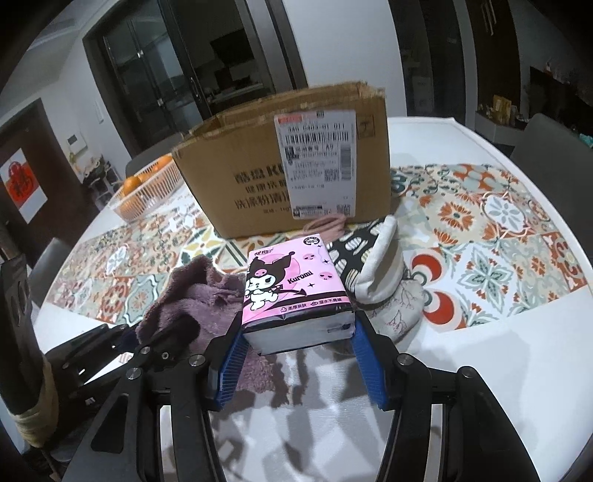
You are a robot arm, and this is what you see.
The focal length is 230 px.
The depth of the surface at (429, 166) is 32.8 cm.
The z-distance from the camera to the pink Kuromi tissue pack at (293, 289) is 10.7 cm.
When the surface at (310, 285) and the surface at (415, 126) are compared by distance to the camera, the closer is the surface at (310, 285).
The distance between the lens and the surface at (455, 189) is 27.6 cm.
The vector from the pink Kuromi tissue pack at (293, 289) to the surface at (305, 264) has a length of 1.9 cm.
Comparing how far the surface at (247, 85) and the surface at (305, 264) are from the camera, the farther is the surface at (247, 85).
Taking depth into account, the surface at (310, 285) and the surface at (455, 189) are 30.5 cm apart.
